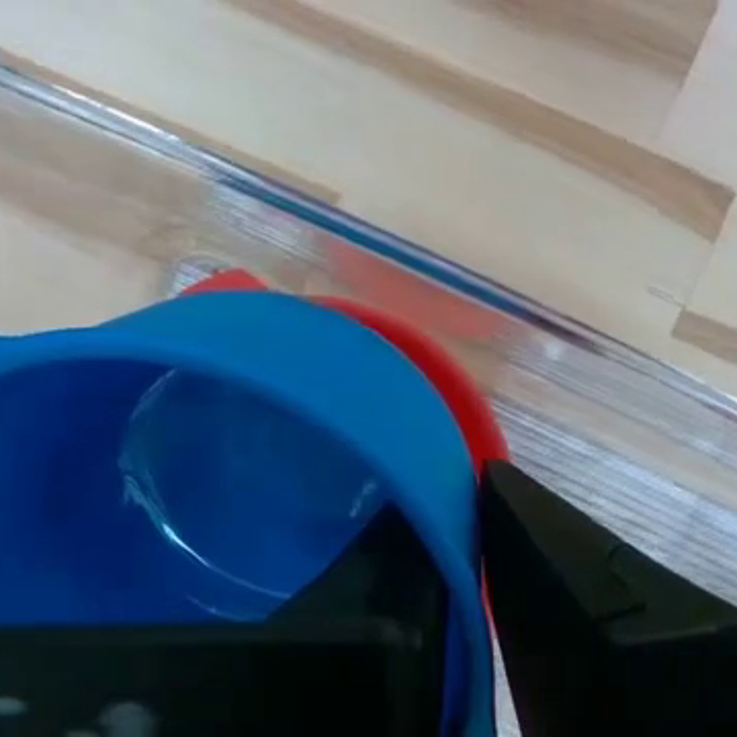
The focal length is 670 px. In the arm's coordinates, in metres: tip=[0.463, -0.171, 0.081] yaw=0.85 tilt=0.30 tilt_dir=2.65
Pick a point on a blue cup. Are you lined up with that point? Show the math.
Blue cup: pixel (129, 469)
Going straight down, the gripper lands at: (457, 428)
Error right in the picture ≈ -0.063 m
Error up in the picture ≈ 0.001 m
Picture right, in the arm's axes = (cos(yaw), sin(yaw)) = (cos(0.85), sin(0.85)) = (0.660, 0.751)
Picture up, in the arm's axes = (-sin(yaw), cos(yaw)) = (-0.751, 0.660)
Move = error right × picture right + error up × picture up = -0.063 × (0.660, 0.751) + 0.001 × (-0.751, 0.660) = (-0.042, -0.047) m
Target = tip + move = (0.463, -0.171) + (-0.042, -0.047) = (0.421, -0.218) m
Distance to move = √((-0.042)² + (-0.047)²) = 0.063 m
Lined up (within 0.02 m)? 0.063 ≥ 0.02, so no
